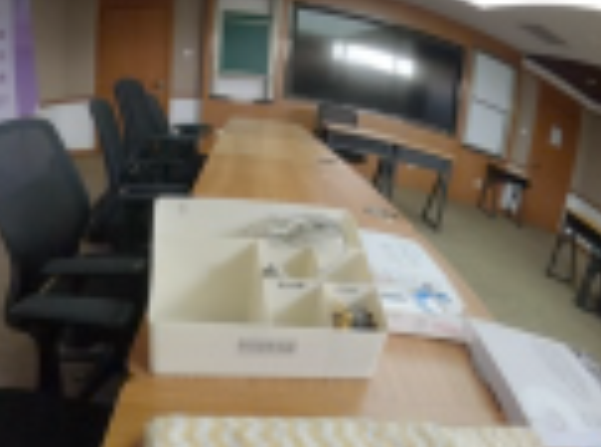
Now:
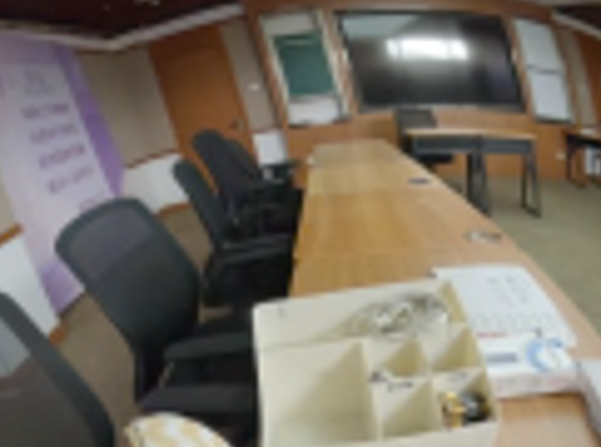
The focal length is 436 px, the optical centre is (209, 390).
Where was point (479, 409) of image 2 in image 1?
[366, 320]
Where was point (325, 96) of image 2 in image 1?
[254, 77]
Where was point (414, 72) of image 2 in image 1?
[353, 75]
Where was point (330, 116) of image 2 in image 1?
[253, 96]
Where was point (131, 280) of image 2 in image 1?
[25, 194]
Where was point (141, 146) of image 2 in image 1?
[60, 86]
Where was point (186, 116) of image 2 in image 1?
[111, 66]
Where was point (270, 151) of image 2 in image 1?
[183, 114]
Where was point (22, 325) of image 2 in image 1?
out of view
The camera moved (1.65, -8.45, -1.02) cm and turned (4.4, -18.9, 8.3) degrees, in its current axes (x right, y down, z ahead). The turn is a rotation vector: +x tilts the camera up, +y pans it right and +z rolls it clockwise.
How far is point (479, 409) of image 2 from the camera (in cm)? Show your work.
Match in image 1: (366, 320)
Lens distortion: too large to triangulate
Depth by eye ≈ 34.8 cm
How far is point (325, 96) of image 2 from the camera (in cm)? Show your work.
Match in image 1: (254, 77)
Lens distortion: too large to triangulate
Depth by eye ≈ 417.8 cm
